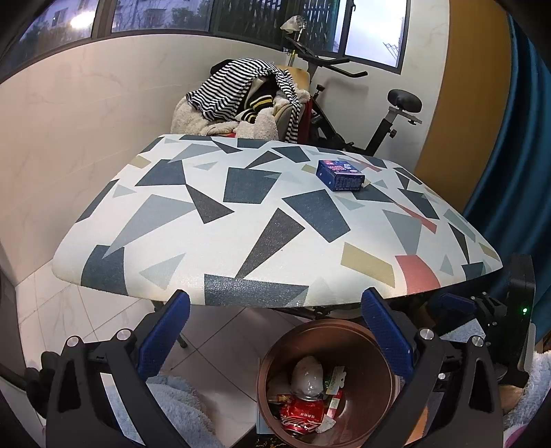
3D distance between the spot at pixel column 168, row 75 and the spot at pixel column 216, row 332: 120.1 cm
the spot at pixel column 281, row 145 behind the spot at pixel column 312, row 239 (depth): 33.8 cm
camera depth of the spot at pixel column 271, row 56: 119.6 cm
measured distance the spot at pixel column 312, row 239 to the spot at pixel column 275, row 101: 76.1 cm
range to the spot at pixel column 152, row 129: 89.3 cm
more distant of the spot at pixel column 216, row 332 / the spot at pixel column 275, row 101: the spot at pixel column 275, row 101
